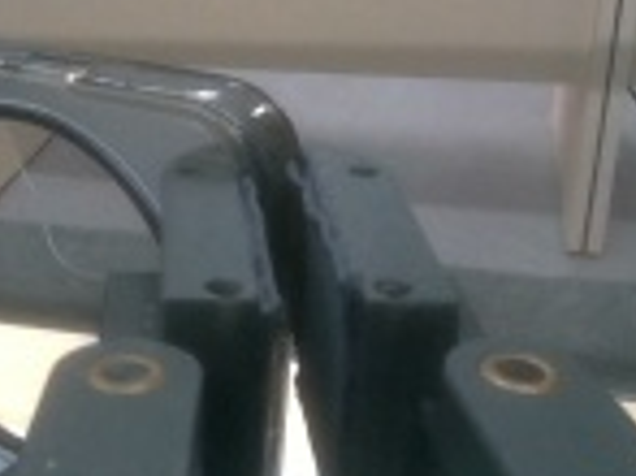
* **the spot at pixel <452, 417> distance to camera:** 72mm.
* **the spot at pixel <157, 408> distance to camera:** 67mm.
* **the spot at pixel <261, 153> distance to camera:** 118mm.
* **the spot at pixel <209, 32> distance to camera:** 1661mm.
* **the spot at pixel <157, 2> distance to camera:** 1634mm.
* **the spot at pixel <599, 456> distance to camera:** 66mm.
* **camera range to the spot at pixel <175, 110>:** 121mm.
